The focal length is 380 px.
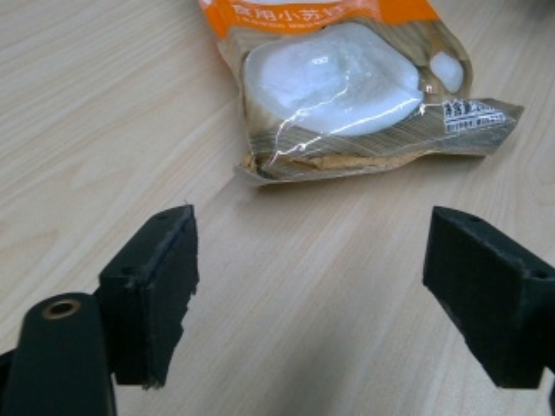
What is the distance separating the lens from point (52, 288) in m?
0.14

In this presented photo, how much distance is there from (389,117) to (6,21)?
25.2cm

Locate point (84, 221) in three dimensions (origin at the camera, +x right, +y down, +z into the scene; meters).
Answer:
(-0.082, 0.006, 0.160)

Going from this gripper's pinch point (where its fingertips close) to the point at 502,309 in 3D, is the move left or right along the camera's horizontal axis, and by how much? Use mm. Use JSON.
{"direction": "right", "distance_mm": 33}

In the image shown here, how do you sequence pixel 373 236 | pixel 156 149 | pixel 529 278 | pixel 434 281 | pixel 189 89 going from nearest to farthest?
pixel 529 278 → pixel 434 281 → pixel 373 236 → pixel 156 149 → pixel 189 89

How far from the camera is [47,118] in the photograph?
0.19 metres

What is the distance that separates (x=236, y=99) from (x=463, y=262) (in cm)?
15.6

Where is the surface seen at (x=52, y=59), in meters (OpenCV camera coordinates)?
(-0.133, -0.088, 0.223)

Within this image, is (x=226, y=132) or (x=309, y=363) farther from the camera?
(x=226, y=132)

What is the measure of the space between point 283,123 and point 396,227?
66mm

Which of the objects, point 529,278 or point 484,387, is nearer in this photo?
point 529,278

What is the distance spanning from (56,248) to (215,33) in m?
0.14

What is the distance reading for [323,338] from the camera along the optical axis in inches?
5.31

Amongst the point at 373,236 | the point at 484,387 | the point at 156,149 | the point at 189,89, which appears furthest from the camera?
the point at 189,89

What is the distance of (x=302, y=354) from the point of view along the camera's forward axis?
132mm

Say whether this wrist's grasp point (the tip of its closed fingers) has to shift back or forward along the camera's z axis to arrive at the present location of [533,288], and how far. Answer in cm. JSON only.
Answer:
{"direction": "back", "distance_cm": 4.7}

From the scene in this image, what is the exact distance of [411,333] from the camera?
0.448ft

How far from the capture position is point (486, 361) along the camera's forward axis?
0.251 feet

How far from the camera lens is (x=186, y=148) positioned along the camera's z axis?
7.30 inches

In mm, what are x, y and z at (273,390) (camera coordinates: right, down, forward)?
(-1, 61, 125)

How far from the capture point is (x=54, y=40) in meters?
0.23

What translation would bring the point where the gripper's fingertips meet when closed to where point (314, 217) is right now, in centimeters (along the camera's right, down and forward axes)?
(0.6, -0.3, 5.1)

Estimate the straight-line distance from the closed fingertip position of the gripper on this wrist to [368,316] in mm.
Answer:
49

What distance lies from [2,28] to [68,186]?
0.15 m

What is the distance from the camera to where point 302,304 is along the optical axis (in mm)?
142

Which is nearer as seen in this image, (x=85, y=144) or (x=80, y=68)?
(x=85, y=144)

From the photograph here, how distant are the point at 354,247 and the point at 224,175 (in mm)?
68
